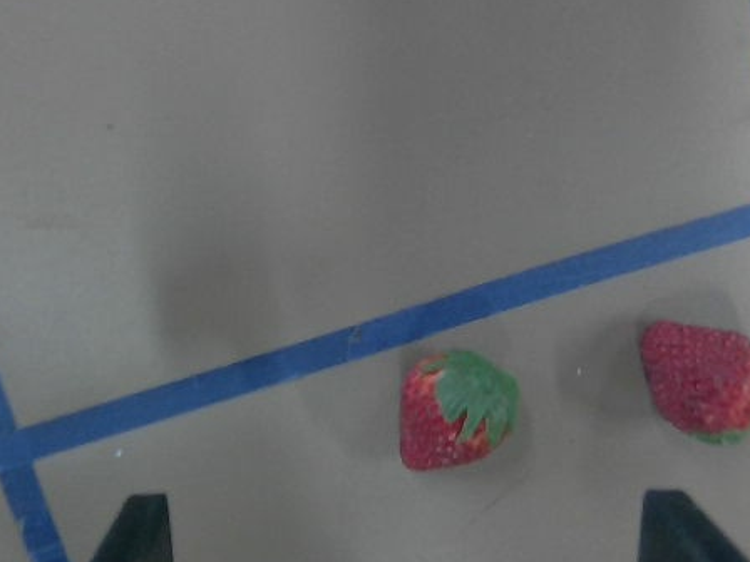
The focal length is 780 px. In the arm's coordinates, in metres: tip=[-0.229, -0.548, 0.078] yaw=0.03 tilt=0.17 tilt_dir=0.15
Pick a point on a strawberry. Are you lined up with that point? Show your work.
Strawberry: at (459, 400)
Where the gripper would land: (352, 413)
Offset right in the image ≈ 0.023 m
Offset up in the image ≈ 0.010 m
Image right, in the arm's axes = (cos(yaw), sin(yaw)) = (cos(0.03), sin(0.03)) = (1.000, 0.030)
Image up, in the arm's axes = (-sin(yaw), cos(yaw)) = (-0.030, 1.000)
Move = offset right × image right + offset up × image up = 0.023 × (1.000, 0.030) + 0.010 × (-0.030, 1.000) = (0.023, 0.011) m
Target = tip + move = (-0.229, -0.548) + (0.023, 0.011) = (-0.206, -0.537) m
Distance to move = √(0.023² + 0.011²) = 0.025 m
Lined up (within 0.02 m)? 0.025 ≥ 0.02, so no
